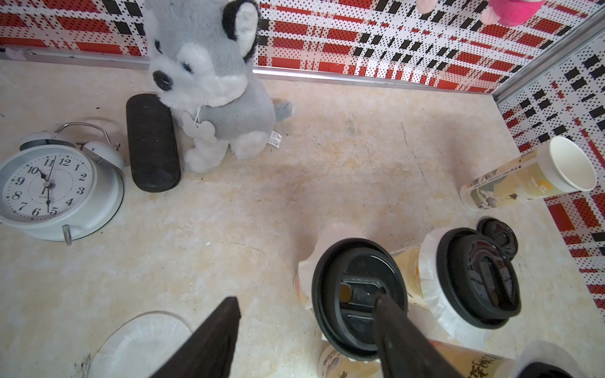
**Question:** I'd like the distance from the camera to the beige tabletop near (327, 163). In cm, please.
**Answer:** From the viewpoint of this photo, the beige tabletop near (327, 163) is 42.5 centimeters away.

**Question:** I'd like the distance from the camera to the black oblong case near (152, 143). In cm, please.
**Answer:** From the viewpoint of this photo, the black oblong case near (152, 143) is 32.2 centimeters away.

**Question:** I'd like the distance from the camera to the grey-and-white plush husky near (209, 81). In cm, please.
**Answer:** From the viewpoint of this photo, the grey-and-white plush husky near (209, 81) is 22.9 centimeters away.

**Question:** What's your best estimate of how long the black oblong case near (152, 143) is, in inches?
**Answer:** In the real world, the longest dimension of the black oblong case near (152, 143) is about 6.3 inches.

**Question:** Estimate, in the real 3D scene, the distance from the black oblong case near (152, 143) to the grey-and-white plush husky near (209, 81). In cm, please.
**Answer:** The real-world distance between the black oblong case near (152, 143) and the grey-and-white plush husky near (209, 81) is approximately 16.6 centimeters.

